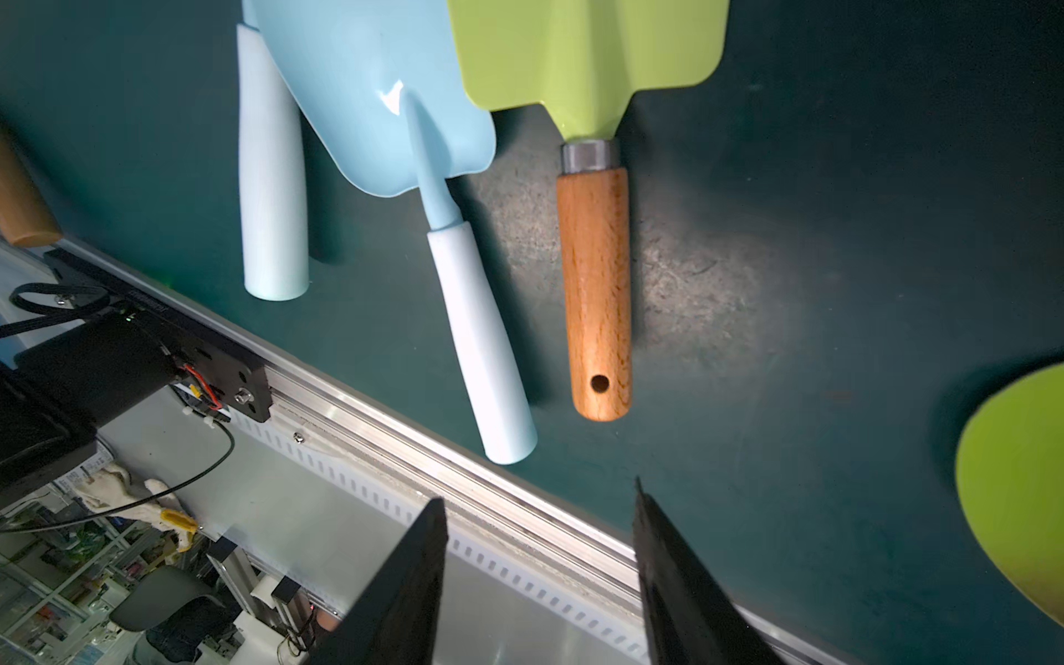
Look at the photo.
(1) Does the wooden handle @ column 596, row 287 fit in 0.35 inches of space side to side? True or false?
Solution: False.
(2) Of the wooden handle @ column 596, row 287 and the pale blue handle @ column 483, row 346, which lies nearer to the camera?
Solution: The wooden handle.
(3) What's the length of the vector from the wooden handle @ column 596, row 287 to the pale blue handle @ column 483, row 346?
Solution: 2.2 inches.
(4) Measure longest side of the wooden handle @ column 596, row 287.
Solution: 3.0 inches.
